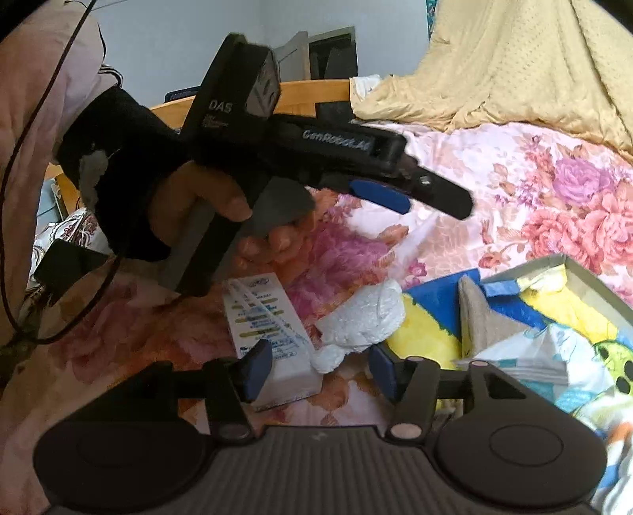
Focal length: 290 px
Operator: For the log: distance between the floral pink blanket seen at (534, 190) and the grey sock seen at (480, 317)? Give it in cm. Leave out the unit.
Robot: 35.1
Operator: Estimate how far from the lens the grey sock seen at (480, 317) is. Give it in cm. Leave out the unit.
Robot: 18.2
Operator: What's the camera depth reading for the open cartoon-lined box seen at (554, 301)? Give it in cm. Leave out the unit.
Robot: 23.3
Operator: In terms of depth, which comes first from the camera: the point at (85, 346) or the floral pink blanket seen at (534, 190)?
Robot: point at (85, 346)
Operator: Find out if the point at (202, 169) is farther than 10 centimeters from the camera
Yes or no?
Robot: yes
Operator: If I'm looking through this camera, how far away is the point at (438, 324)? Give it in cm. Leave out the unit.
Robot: 21.0
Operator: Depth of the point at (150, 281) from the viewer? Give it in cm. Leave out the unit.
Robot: 23.0
